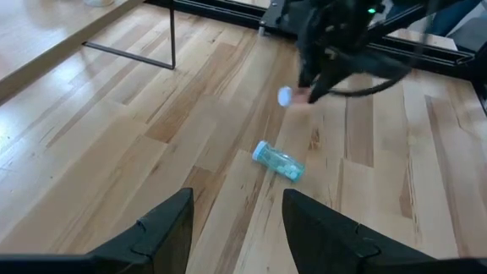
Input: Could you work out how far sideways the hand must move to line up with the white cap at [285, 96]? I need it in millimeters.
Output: Right: 93 millimeters
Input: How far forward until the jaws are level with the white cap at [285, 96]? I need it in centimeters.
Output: Around 33.5 centimeters
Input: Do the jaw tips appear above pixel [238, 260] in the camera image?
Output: Yes
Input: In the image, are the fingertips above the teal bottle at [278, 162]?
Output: No
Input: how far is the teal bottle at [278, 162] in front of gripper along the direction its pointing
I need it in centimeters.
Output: Around 21.6 centimeters
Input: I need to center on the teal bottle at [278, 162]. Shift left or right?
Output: Right
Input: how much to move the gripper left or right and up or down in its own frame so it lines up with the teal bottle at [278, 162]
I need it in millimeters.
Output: Right: 63 millimeters / down: 69 millimeters
